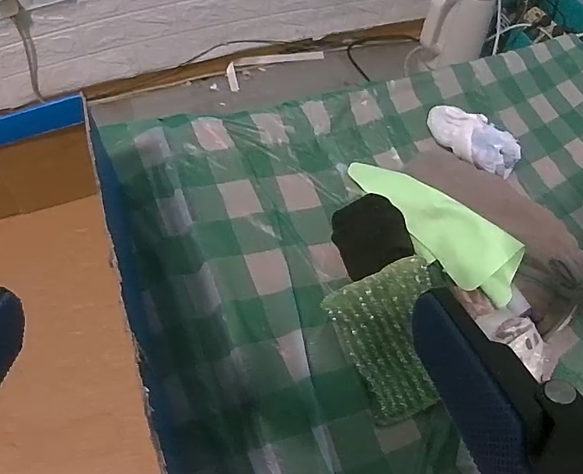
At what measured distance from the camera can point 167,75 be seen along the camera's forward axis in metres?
0.957

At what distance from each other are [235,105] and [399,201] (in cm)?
66.5

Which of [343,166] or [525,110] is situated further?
[525,110]

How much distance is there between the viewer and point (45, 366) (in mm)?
311

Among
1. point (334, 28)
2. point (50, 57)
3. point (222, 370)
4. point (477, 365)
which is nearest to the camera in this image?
point (477, 365)

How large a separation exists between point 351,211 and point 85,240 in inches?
8.41

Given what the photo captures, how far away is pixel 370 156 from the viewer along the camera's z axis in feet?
1.422

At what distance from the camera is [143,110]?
93.2 cm

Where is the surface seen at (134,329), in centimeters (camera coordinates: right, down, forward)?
(-7.8, 5.0, 23.4)

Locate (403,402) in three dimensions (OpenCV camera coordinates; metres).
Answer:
(0.081, 0.117, 0.318)

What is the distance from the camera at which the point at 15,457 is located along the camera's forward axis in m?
0.272

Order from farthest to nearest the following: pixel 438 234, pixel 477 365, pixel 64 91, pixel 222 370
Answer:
pixel 64 91 → pixel 438 234 → pixel 222 370 → pixel 477 365

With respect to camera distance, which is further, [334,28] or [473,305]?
[334,28]

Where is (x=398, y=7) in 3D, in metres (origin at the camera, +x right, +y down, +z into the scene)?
(0.272, -0.530, 1.024)

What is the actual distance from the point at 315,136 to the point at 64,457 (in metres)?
0.337

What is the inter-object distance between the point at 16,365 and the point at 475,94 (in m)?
0.508

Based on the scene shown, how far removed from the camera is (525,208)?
372 mm

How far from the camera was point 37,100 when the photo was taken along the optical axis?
2.925 ft

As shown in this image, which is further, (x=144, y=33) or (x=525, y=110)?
(x=144, y=33)

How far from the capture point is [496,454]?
7.7cm

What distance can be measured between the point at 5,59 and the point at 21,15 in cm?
11.2

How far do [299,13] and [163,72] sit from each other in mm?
326

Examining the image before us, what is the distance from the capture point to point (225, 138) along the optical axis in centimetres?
41.0
